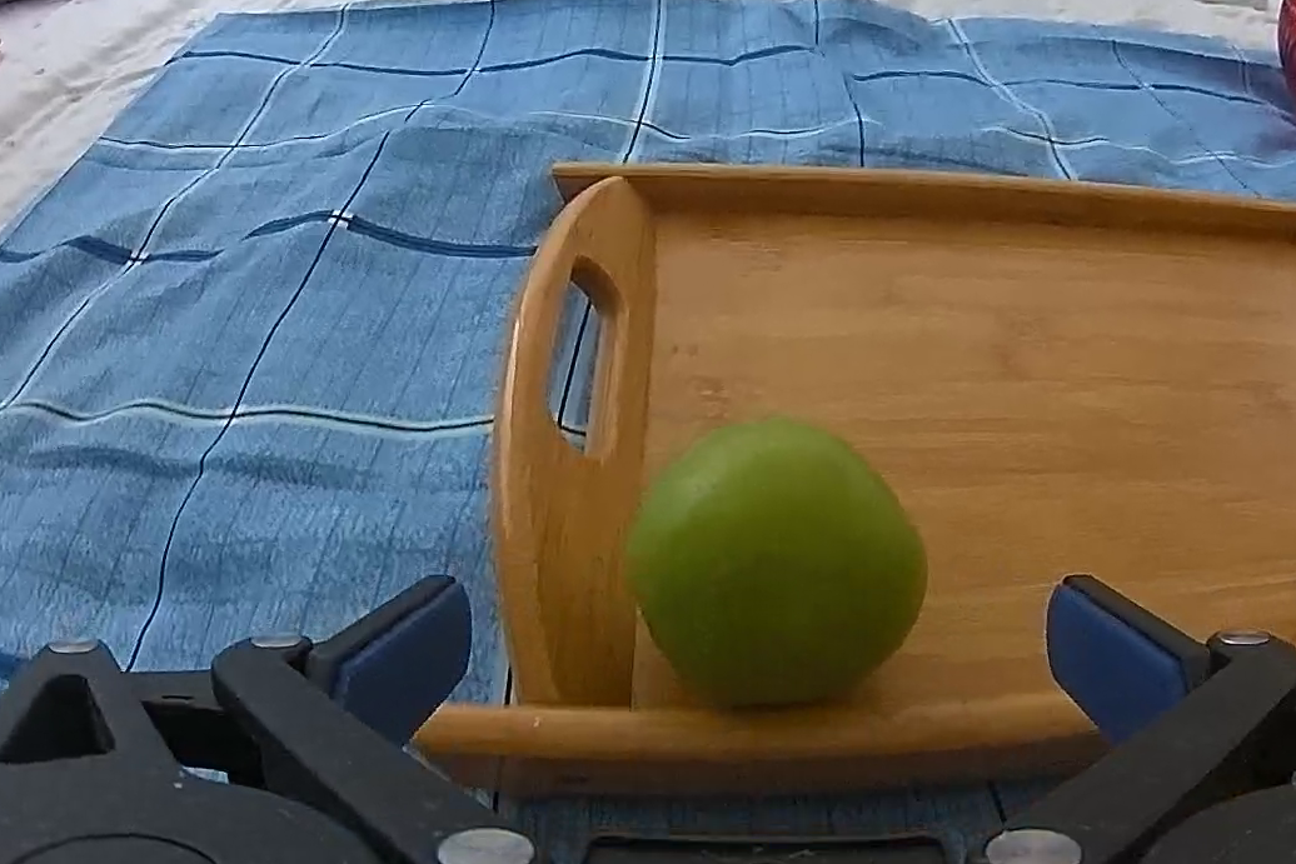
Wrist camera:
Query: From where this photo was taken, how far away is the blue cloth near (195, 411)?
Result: Close to 0.26 m.
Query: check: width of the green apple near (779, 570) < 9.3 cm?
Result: Yes
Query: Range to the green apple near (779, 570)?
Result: The green apple near (779, 570) sits about 0.17 m away.
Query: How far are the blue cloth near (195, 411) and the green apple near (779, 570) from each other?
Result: It comes to 0.21 m.
